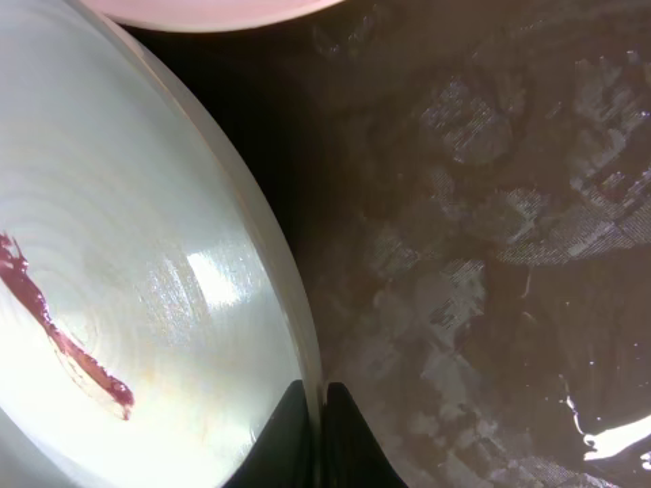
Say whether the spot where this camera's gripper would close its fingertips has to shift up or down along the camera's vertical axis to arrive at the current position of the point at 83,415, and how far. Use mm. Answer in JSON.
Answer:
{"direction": "down", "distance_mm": 24}

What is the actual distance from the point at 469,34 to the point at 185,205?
0.08 m

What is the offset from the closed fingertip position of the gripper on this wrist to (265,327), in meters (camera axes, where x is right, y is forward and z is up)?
(-0.014, 0.022, 0.012)

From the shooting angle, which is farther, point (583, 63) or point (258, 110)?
point (258, 110)

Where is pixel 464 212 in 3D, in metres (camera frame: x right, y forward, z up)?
(0.036, 0.115, 0.008)

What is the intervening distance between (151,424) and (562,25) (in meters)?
0.15

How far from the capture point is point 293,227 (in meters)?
0.13

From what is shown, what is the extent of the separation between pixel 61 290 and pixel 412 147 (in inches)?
4.54

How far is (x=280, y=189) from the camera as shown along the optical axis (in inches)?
4.92

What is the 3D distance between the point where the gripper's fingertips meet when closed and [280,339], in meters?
0.03

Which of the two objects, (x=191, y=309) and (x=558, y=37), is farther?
(x=191, y=309)

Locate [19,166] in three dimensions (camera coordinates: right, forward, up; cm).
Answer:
(-8.9, 12.5, 2.3)

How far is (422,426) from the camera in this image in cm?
13.5

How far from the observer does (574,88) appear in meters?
0.10

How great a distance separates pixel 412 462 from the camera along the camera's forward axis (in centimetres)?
14.0

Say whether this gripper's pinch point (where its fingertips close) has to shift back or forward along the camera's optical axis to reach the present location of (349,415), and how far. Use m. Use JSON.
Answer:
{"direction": "back", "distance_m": 0.020}

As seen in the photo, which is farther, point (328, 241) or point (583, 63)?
point (328, 241)

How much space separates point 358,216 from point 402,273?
0.066 feet

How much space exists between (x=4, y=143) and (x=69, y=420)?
9.4 cm

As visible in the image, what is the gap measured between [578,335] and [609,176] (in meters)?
0.04

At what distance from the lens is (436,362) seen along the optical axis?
0.421 feet

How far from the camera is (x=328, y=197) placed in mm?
122

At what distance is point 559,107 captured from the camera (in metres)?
0.10

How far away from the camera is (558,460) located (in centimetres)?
12.7

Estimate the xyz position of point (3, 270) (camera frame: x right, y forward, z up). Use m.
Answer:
(-0.107, 0.143, -0.009)
